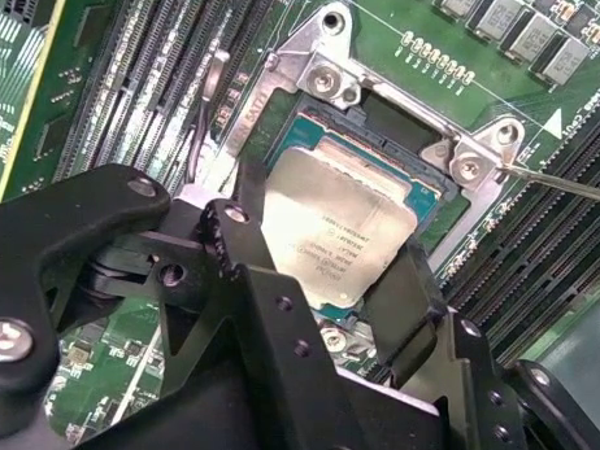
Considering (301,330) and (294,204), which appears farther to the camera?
(294,204)

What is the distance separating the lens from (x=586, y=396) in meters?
0.156

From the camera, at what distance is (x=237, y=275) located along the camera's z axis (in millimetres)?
93

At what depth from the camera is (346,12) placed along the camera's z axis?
13.0cm

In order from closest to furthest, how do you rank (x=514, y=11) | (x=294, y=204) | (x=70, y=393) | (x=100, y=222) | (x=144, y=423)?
(x=144, y=423) → (x=100, y=222) → (x=514, y=11) → (x=294, y=204) → (x=70, y=393)

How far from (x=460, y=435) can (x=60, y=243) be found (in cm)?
7.3

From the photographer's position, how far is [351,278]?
0.512 ft

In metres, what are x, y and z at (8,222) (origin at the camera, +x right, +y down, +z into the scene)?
(-0.046, 0.000, 0.079)

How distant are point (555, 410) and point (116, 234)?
96 mm

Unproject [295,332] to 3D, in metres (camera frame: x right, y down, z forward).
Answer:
(-0.001, 0.017, 0.082)

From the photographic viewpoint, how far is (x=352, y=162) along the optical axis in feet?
0.466

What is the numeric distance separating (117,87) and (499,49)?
101 millimetres

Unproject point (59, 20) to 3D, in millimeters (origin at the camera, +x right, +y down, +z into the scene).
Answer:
(-48, -41, 104)

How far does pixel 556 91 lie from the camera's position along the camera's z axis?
0.139 metres

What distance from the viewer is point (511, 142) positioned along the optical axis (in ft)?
0.473

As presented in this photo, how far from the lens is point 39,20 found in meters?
0.128

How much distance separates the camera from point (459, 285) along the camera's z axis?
0.165 meters

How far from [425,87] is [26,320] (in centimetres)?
11.2

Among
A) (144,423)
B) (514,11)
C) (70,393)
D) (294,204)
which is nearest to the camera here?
(144,423)

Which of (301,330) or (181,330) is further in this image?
(181,330)

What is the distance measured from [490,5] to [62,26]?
0.096 m

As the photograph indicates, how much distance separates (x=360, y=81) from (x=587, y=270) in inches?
3.69

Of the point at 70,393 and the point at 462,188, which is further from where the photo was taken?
the point at 70,393
